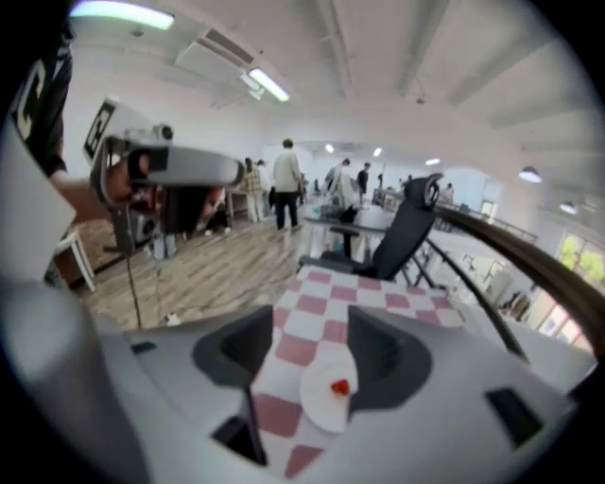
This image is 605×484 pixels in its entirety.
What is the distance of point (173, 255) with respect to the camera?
75.61 inches

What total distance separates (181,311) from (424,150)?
5.567 meters

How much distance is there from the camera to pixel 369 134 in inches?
123.53

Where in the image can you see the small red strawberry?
(339, 386)

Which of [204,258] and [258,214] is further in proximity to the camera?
[258,214]

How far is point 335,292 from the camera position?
1.422ft

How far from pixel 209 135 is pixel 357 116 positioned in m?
3.933

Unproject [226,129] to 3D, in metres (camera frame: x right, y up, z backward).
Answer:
(-2.204, 3.076, -3.121)

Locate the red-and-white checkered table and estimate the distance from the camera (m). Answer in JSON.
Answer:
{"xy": [325, 289], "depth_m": 0.443}

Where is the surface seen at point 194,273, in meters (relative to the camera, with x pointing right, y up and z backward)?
(-1.486, -0.475, -1.606)

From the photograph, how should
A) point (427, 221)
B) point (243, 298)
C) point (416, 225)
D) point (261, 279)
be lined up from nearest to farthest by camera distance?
point (427, 221)
point (416, 225)
point (243, 298)
point (261, 279)

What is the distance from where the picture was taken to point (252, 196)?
3.525 metres

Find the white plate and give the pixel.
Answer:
(317, 404)

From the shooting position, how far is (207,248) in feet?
7.460

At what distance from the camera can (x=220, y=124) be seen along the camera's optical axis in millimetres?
2934

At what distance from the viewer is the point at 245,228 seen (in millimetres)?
3312

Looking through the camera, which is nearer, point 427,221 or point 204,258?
point 427,221

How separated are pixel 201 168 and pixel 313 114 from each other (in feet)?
15.951

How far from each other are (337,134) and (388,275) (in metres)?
4.250

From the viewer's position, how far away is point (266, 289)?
1521mm
